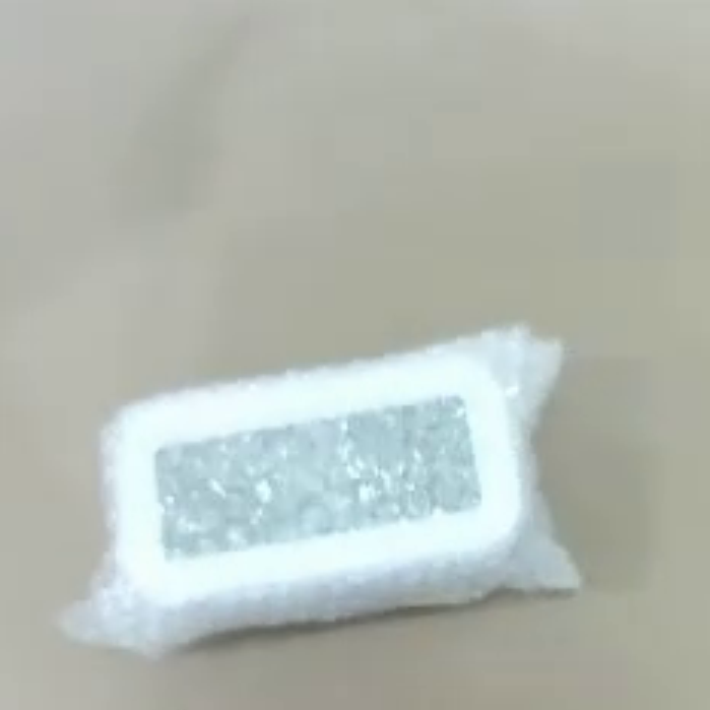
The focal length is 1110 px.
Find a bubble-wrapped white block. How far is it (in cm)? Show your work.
Pixel: (342, 489)
Endpoints: (112, 523), (534, 460)
Size in pixels = √((534 − 112)² + (523 − 460)²) = 427 px
Real size ≈ 14.7 cm
Distance = focal length × real size ÷ size in pixels = 1110 × 14.7 ÷ 427 = 38.2 cm
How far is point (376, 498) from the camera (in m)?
0.366
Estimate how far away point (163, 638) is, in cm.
37.9
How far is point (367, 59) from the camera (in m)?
0.491
